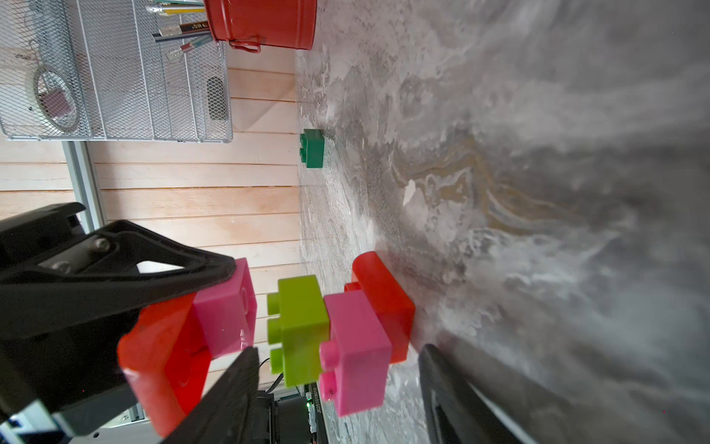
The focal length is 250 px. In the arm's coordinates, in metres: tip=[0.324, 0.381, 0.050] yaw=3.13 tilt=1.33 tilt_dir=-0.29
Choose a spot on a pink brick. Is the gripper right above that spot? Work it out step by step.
Pink brick: pixel (356, 353)
Spot straight below the gripper: (342, 360)
Offset right in the picture ~ 0.009 m
Offset up in the picture ~ 0.009 m
Picture right, in the arm's axes = (cos(yaw), sin(yaw)) = (cos(3.13), sin(3.13)) = (-1.000, 0.012)
Picture up, in the arm's axes = (-sin(yaw), cos(yaw)) = (-0.012, -1.000)
Move = offset right * picture right + offset up * picture up = 0.009 * (-1.000, 0.012) + 0.009 * (-0.012, -1.000) = (-0.009, -0.009) m
New position = tip + move = (0.324, 0.381) + (-0.009, -0.009) = (0.315, 0.372) m
Distance to move = sqrt((-0.009)**2 + (-0.009)**2) = 0.013 m
Lined up (within 0.02 m)? 0.013 < 0.02, so yes
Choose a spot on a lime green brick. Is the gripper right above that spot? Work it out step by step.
Lime green brick: pixel (301, 333)
Spot straight below the gripper: (342, 360)
Offset right in the picture ~ -0.005 m
Offset up in the picture ~ 0.010 m
Picture right, in the arm's axes = (cos(yaw), sin(yaw)) = (cos(3.13), sin(3.13)) = (-1.000, 0.012)
Picture up, in the arm's axes = (-sin(yaw), cos(yaw)) = (-0.012, -1.000)
Move = offset right * picture right + offset up * picture up = -0.005 * (-1.000, 0.012) + 0.010 * (-0.012, -1.000) = (0.005, -0.010) m
New position = tip + move = (0.324, 0.381) + (0.005, -0.010) = (0.329, 0.371) m
Distance to move = sqrt(0.005**2 + (-0.010)**2) = 0.011 m
Lined up (within 0.02 m)? 0.011 < 0.02, so yes
